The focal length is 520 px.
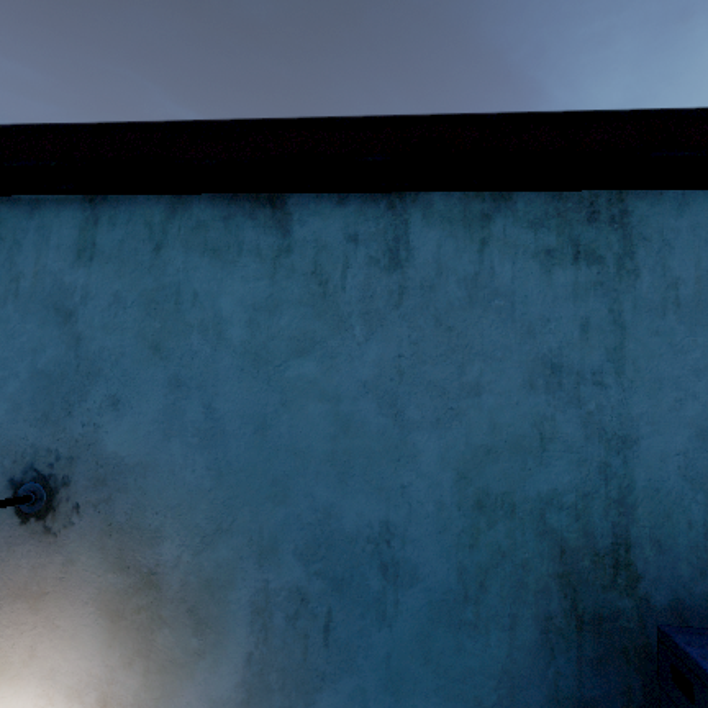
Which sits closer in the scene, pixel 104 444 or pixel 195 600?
pixel 195 600

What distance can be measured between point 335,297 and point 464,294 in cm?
48

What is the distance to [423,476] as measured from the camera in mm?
1828

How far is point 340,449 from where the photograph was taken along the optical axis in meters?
1.89

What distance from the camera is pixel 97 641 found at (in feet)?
6.37

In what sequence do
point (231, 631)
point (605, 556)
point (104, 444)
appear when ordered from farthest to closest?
1. point (104, 444)
2. point (231, 631)
3. point (605, 556)

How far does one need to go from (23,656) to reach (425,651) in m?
1.45

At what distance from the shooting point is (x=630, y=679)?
5.39 feet

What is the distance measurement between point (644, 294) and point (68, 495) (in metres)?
2.23

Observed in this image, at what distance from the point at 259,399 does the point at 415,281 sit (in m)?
0.72

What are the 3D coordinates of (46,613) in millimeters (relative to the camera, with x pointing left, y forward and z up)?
(1111, 1985, -943)

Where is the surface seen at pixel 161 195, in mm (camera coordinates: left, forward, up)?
(760, 2128, 631)

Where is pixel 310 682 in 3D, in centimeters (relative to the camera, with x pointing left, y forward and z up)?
(14, 180, -111)

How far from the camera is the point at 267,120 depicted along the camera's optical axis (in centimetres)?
200

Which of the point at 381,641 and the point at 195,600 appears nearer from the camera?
the point at 381,641

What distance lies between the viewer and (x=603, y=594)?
5.53 ft

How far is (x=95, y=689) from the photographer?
1.92m

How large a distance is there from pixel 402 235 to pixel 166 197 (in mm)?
957

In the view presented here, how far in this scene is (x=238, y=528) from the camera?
6.27 ft

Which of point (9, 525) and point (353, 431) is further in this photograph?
point (9, 525)

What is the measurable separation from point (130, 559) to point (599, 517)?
1659 millimetres

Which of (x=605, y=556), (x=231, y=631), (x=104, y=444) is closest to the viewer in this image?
(x=605, y=556)

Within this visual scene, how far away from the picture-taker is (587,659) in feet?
5.48
